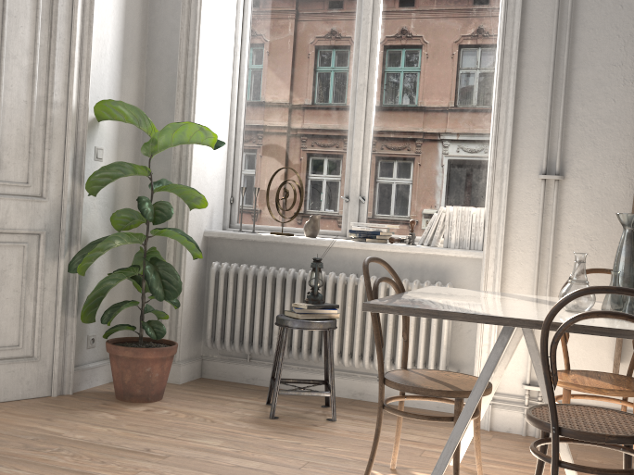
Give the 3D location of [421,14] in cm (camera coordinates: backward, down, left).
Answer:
(-502, -136, -64)

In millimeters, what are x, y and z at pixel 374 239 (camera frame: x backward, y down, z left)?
(-4847, 11, -342)

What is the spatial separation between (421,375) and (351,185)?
199 cm

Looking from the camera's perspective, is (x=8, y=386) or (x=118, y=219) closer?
(x=8, y=386)

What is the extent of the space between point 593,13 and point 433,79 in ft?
3.55

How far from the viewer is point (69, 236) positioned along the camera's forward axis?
14.7ft

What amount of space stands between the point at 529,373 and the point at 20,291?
2.70m

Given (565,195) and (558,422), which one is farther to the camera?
(565,195)

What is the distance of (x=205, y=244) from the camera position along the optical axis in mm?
5214

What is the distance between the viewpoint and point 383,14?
510cm

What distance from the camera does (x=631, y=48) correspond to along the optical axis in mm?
4129

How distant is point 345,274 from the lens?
4.80 metres

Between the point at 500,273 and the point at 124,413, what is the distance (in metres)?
2.07

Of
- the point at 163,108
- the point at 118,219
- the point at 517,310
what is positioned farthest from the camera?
the point at 163,108

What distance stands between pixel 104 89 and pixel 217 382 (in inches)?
74.4

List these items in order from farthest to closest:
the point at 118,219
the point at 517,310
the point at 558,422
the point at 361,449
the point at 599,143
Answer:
1. the point at 118,219
2. the point at 599,143
3. the point at 361,449
4. the point at 517,310
5. the point at 558,422

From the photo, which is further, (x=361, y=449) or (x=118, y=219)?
(x=118, y=219)

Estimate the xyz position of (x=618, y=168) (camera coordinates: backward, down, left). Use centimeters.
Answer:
(-415, -35, -153)

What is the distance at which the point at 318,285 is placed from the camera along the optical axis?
14.7ft

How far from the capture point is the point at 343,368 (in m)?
4.94

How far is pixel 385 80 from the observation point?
5.10m

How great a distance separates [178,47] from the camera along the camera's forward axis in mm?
5016

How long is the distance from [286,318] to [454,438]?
1.60 m
